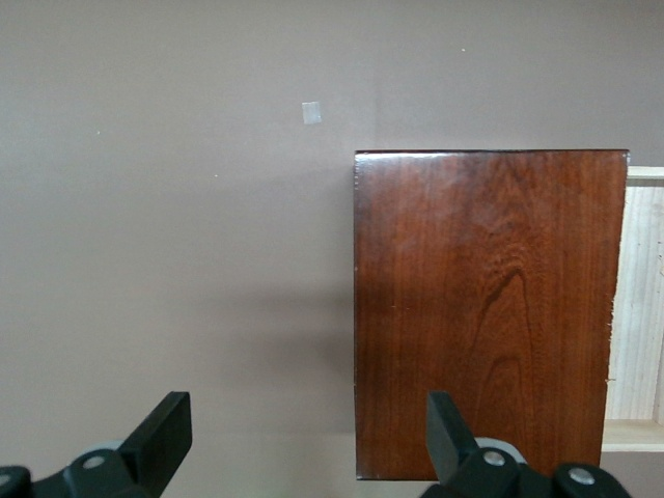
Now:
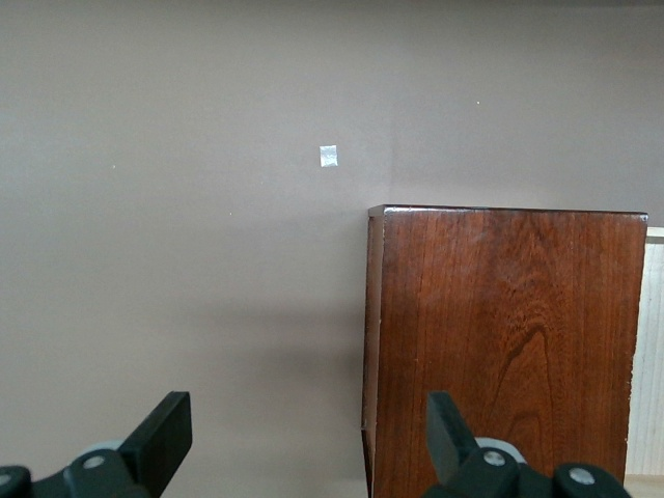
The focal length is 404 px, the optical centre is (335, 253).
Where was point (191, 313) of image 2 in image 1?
[183, 276]
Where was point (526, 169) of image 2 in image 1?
[515, 118]
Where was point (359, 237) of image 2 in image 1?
[345, 194]
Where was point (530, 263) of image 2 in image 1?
[507, 205]
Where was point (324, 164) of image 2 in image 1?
[307, 121]
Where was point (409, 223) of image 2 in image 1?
[381, 169]
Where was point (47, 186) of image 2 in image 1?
[34, 154]
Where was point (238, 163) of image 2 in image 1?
[220, 124]
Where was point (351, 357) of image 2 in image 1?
[341, 315]
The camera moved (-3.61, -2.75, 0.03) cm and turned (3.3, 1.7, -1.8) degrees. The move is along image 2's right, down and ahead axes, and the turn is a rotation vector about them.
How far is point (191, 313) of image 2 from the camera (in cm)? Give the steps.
In image 1: (183, 276)
Lens distortion: small
Corrected for the turn = (183, 276) rotated by (-3.3, -1.7, 1.8) degrees = (167, 295)
Disparity in x = 167 - 191 = -24 px
Pixels from centre = 167 - 335 = -168 px
Depth = (focal length × move right - pixels from centre × move ahead) / disparity = (404 × (-3.61) - (-168) × 0.03) / (-24) = (-1458.44 - (-5.04)) / (-24) = -1453.4 / (-24) = 60.6 cm
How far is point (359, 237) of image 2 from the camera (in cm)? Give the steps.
In image 1: (345, 194)
Lens distortion: small
Corrected for the turn = (345, 194) rotated by (-3.3, -1.7, 1.8) degrees = (334, 218)
Disparity in x = 334 - 359 = -25 px
Pixels from centre = 334 - 335 = -1 px
Depth = (focal length × move right - pixels from centre × move ahead) / disparity = (404 × (-3.61) - (-1) × 0.03) / (-25) = (-1458.44 - (-0.03)) / (-25) = -1458.41 / (-25) = 58.3 cm
